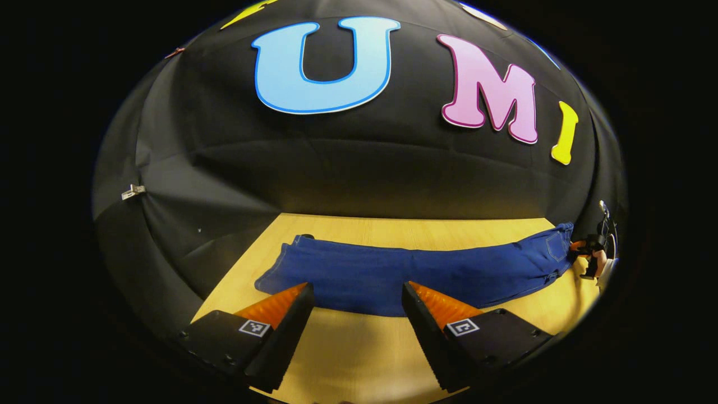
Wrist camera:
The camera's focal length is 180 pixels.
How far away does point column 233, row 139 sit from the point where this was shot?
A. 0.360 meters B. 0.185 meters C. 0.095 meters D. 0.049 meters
A. 0.360 meters
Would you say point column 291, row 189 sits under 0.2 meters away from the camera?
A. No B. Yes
A. No
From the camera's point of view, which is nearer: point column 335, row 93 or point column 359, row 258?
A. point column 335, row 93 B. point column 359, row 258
A. point column 335, row 93
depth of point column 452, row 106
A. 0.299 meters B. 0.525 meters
A. 0.299 meters
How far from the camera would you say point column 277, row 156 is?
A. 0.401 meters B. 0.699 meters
A. 0.401 meters
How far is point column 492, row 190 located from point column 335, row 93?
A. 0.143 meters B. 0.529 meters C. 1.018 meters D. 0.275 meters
B. 0.529 meters
